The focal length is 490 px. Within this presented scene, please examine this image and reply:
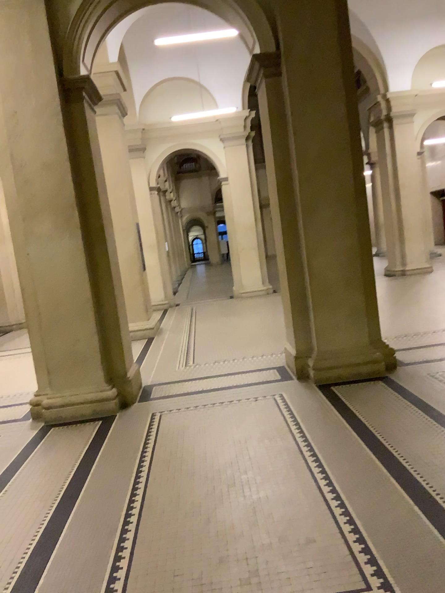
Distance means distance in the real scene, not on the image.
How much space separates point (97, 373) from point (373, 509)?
3032 millimetres

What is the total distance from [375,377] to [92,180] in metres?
3.37

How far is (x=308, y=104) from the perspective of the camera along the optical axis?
15.4 feet

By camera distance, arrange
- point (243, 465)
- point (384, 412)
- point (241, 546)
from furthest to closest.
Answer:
point (384, 412), point (243, 465), point (241, 546)

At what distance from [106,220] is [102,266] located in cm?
48

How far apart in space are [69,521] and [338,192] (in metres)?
3.58

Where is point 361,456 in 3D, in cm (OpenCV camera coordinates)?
(90, 107, 316)

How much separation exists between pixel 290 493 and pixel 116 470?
1.29 m

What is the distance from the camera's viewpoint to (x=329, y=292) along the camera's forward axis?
485 cm

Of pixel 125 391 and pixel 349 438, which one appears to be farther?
pixel 125 391

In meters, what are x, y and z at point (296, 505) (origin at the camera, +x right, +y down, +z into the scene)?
(0.41, 1.18, 2.70)

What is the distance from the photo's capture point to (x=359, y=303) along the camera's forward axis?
4832 mm

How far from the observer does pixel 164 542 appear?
99.8 inches

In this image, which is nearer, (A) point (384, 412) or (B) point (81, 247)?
(A) point (384, 412)

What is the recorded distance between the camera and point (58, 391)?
4762 mm

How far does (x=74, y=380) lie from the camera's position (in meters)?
4.78

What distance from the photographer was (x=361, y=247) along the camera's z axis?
4.79 m

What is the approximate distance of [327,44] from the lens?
4.65 m

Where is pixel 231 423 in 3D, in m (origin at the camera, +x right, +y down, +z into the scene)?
(0.09, 1.11, 4.08)

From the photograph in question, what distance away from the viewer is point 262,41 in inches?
185

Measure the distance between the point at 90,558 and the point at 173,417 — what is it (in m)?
1.97

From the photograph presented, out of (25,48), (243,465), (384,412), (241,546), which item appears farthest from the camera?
(25,48)

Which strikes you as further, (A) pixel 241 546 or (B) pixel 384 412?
(B) pixel 384 412
